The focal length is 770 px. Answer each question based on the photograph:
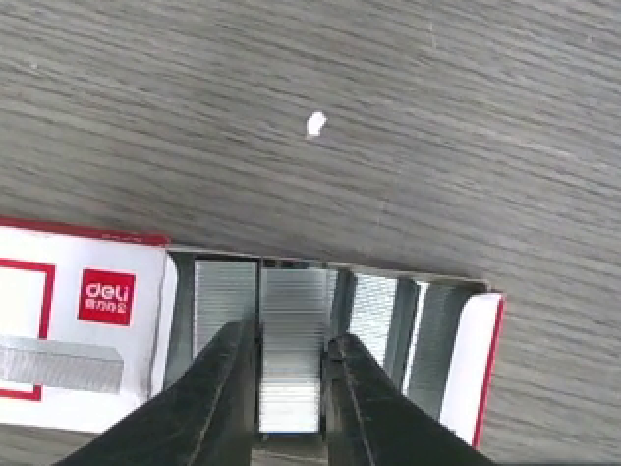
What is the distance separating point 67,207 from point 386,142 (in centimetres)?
6.6

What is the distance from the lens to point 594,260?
16.5 cm

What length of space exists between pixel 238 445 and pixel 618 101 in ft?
0.345

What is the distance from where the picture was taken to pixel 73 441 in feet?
0.523

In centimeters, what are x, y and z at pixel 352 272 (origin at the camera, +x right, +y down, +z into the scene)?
(0.9, 0.8, 15.8)

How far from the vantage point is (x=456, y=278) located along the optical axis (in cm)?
15.8

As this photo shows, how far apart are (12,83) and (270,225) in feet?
0.192

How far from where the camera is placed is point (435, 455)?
0.085 metres

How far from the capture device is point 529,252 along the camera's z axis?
16.4 cm

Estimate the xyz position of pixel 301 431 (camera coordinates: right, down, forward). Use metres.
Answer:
(-0.002, 0.041, 0.158)

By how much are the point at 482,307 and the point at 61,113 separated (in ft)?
0.303

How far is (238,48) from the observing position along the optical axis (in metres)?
0.155

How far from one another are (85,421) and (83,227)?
0.039 meters

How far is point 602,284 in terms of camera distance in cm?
16.6

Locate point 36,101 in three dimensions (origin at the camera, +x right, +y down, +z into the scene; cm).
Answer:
(-5.5, -2.6, 15.3)

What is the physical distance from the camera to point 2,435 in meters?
0.158

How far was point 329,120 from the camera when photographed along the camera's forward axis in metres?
0.158

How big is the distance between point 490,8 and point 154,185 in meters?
0.077
